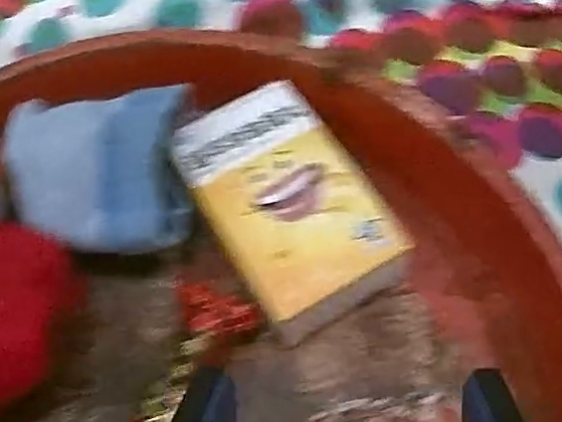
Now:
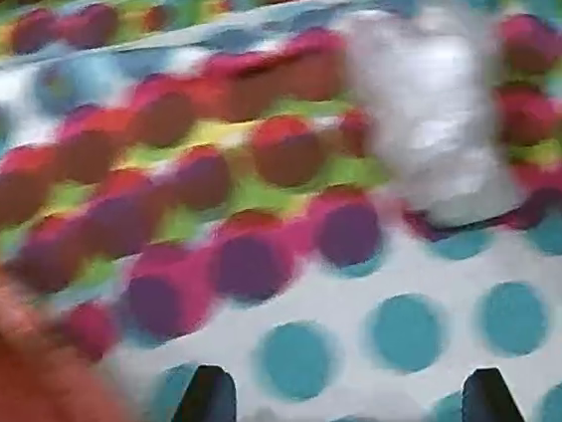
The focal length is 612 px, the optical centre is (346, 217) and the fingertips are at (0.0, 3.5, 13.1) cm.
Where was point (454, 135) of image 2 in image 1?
out of view
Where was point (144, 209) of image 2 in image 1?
[466, 88]
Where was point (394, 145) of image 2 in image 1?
out of view
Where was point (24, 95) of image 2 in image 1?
out of view
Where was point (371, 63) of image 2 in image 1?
out of view
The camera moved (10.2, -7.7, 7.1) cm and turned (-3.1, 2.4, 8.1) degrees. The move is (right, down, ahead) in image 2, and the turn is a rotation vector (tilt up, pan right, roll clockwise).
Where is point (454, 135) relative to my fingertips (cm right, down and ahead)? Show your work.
Match in image 1: out of view, so can't triangulate
Depth by eye ≈ 17.5 cm
Right of the camera = (x − centre x) × depth / focal length = (454 − 346) × 17.5 / 612 = 3.1 cm
Down from the camera = (y − centre y) × depth / focal length = (135 − 217) × 17.5 / 612 = -2.3 cm
Offset = (right, down, depth) − fingertips = (3.1, -2.3, 17.5) − (0.0, 3.5, 13.1) = (3.1, -5.8, 4.4) cm
Would closing now pinch that exact spot? no
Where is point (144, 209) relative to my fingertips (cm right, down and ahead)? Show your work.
Match in image 1: (466, 88)
Lens distortion: small
Without the rotation = (466, 88) rotated by (3.1, -2.4, -8.1) degrees = (419, 40)
Shift in x = 419 − 144 = 275 px
Pixels from centre = 419 − 346 = 73 px
Depth = (focal length × move right − pixels from centre × move ahead) / shift = (612 × 10.2 − 73 × 7.1) / 275 = (6242.4 − 518.3) / 275 = 5724.1 / 275 = 20.8 cm
Right of the camera ≈ -7.1 cm
Down from the camera ≈ -0.3 cm
Offset = (right, down, depth) − fingertips = (-7.1, -0.3, 20.8) − (0.0, 3.5, 13.1) = (-7.1, -3.8, 7.7) cm
Would closing now pinch that exact spot? no
